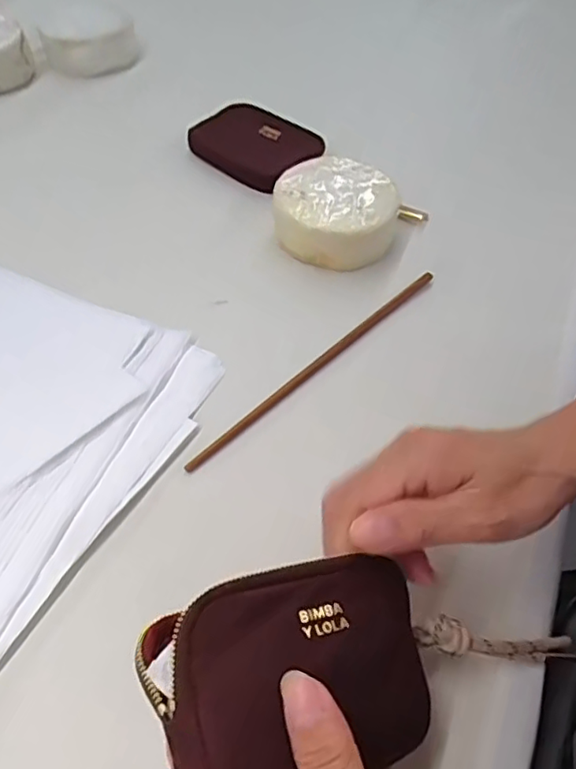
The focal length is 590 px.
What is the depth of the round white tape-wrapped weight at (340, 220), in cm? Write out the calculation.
Endpoints: (273, 214), (426, 214)
Actual span ~ 12.2 cm
Apparent span = 426 - 273 = 153 px
Depth = focal length * actual span / apparent span = 590 * 12.2 / 153 = 47.0 cm
